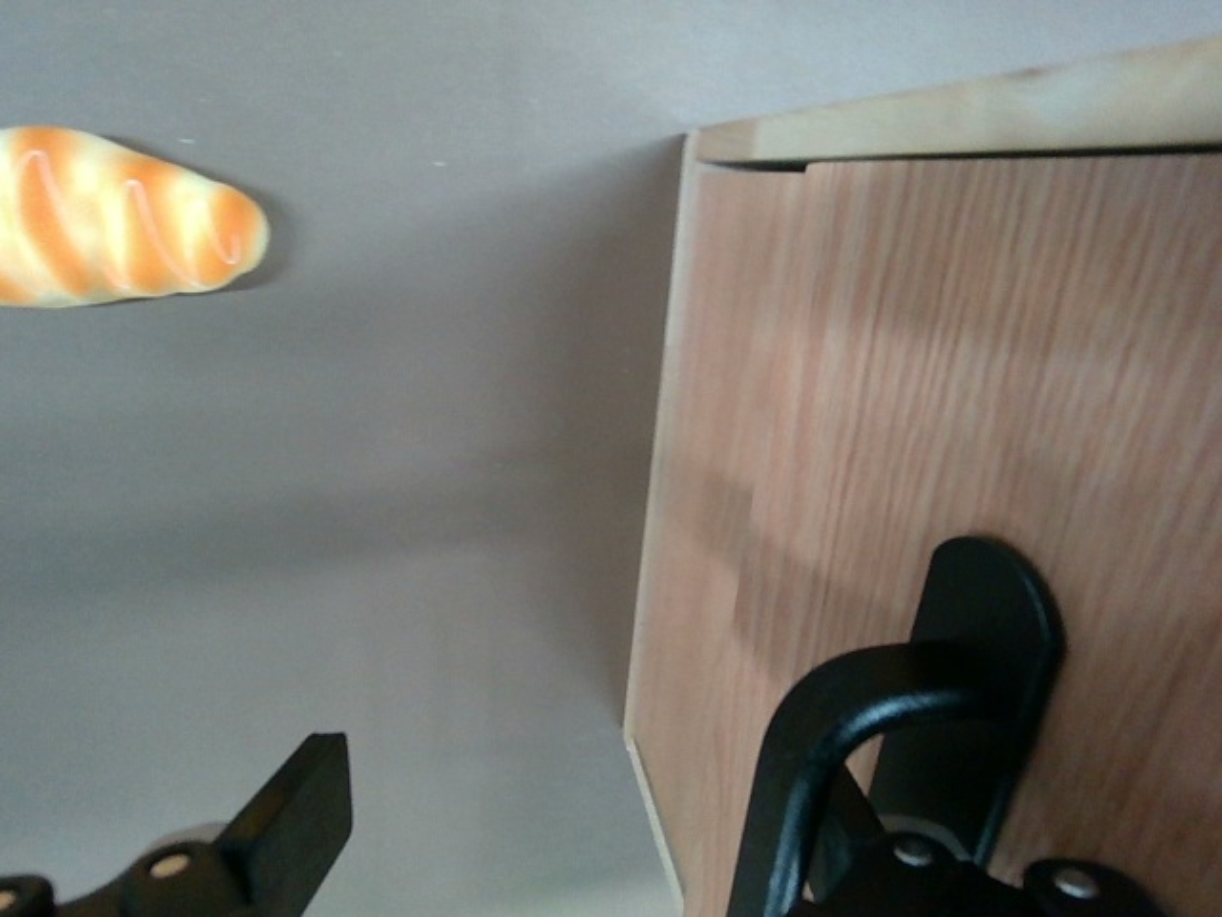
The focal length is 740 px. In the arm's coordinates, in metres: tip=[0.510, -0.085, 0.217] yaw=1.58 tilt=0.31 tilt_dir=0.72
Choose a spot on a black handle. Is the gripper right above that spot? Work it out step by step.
Black handle: at (806, 732)
Spot straight below the gripper: (496, 409)
Gap right in the image ≈ 0.038 m
Gap up in the image ≈ 0.020 m (measured in the arm's xy plane; from this camera angle, the point appears below the landing spot)
Image right, in the arm's axes = (cos(yaw), sin(yaw)) = (cos(1.58), sin(1.58)) = (-0.009, 1.000)
Image up, in the arm's axes = (-sin(yaw), cos(yaw)) = (-1.000, -0.009)
Move = gap right × image right + gap up × image up = 0.038 × (-0.009, 1.000) + 0.020 × (-1.000, -0.009) = (-0.020, 0.038) m
New position = tip + move = (0.510, -0.085) + (-0.020, 0.038) = (0.490, -0.047) m
Length of the move = √((-0.020)² + 0.038²) = 0.043 m
Lined up (within 0.02 m)? 0.043 ≥ 0.02, so no
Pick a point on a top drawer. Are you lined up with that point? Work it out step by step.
Top drawer: at (917, 423)
Spot straight below the gripper: (496, 409)
Gap right in the image ≈ 0.083 m
Gap up in the image ≈ 0.057 m
Image right, in the arm's axes = (cos(yaw), sin(yaw)) = (cos(1.58), sin(1.58)) = (-0.009, 1.000)
Image up, in the arm's axes = (-sin(yaw), cos(yaw)) = (-1.000, -0.009)
Move = gap right × image right + gap up × image up = 0.083 × (-0.009, 1.000) + 0.057 × (-1.000, -0.009) = (-0.058, 0.082) m
New position = tip + move = (0.510, -0.085) + (-0.058, 0.082) = (0.452, -0.003) m
Length of the move = √((-0.058)² + 0.082²) = 0.100 m
Lined up (within 0.02 m)? 0.100 ≥ 0.02, so no
